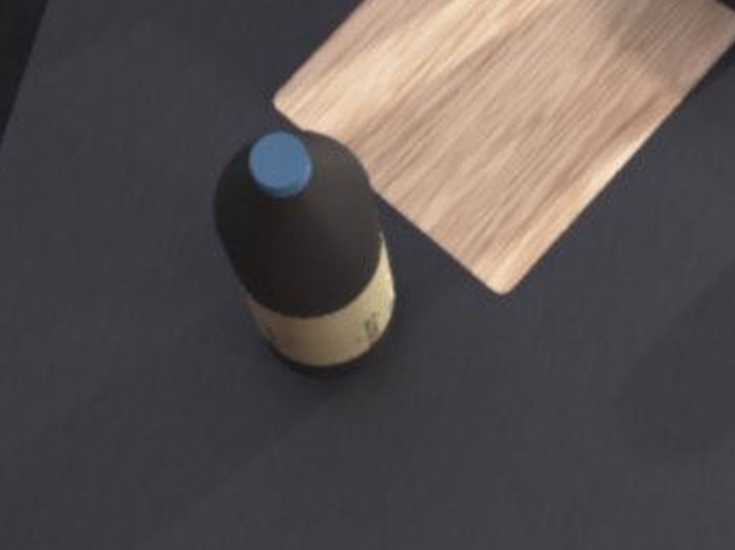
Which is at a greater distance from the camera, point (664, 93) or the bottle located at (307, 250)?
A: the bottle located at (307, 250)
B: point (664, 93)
B
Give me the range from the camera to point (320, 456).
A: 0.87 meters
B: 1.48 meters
B
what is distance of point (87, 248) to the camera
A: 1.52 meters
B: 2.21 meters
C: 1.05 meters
A
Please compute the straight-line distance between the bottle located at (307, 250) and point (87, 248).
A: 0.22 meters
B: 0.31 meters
B
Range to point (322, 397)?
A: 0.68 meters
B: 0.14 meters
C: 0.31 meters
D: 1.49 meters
D
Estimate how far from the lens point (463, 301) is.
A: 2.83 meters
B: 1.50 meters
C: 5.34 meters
B
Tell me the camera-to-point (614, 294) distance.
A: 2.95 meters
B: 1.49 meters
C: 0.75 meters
B
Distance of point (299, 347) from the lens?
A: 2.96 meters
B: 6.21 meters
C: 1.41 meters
C
